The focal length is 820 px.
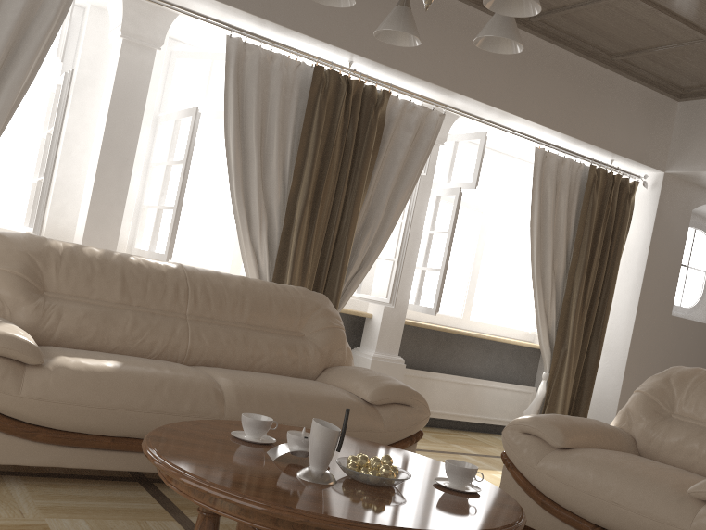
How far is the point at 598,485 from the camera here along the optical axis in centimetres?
321

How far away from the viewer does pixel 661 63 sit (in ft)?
18.9

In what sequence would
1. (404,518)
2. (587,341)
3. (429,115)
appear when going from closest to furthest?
(404,518) → (429,115) → (587,341)

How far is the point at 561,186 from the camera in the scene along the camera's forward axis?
6077 mm

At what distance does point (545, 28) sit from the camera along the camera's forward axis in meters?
5.47

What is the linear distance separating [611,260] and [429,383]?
1678 mm

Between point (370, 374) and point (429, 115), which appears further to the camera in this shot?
point (429, 115)

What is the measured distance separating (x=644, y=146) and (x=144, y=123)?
3.65 m

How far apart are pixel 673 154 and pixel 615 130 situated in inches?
24.3

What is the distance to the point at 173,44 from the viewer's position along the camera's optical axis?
5321 millimetres

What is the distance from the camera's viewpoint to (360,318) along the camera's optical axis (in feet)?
20.0

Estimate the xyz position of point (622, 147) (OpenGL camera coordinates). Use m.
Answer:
(1.98, 0.86, -6.10)

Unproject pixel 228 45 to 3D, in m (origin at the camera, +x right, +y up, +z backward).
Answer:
(-0.70, 1.23, -4.64)

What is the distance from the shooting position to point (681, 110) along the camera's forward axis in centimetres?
635

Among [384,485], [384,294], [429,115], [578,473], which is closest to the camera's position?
[384,485]

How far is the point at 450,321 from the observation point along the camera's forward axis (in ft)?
21.9

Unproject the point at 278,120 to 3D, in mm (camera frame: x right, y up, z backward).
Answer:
(-435, 838, -4810)

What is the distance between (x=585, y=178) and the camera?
6178mm

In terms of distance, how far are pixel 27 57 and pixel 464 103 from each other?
8.99 feet

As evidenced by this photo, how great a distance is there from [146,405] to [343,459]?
3.25 ft

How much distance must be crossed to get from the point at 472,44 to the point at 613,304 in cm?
248

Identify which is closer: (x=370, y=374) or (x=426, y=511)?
(x=426, y=511)

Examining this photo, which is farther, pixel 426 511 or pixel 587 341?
pixel 587 341
